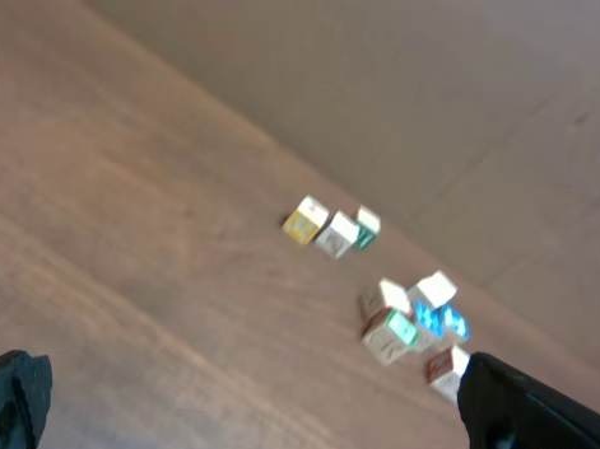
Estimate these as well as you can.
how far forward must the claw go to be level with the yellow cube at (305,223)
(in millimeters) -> 301 millimeters
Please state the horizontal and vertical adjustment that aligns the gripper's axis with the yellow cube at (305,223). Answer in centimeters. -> right 6.5 centimeters; down 10.3 centimeters
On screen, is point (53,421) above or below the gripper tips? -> below
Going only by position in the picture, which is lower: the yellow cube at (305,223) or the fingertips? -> the fingertips
